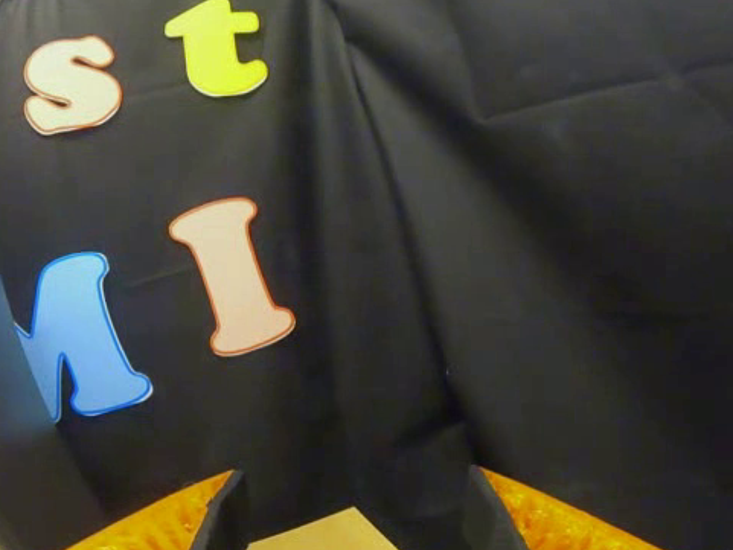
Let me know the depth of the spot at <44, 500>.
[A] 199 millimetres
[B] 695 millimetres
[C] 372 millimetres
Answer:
C
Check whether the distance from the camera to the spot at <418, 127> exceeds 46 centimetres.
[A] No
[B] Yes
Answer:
B
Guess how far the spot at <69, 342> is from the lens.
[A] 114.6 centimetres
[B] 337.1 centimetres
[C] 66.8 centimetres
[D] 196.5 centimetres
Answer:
C
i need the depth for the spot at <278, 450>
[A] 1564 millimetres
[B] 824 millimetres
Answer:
B
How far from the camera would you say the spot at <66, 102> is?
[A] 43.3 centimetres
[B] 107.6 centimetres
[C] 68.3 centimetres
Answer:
C
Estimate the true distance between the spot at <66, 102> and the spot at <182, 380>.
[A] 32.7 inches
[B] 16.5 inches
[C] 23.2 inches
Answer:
C
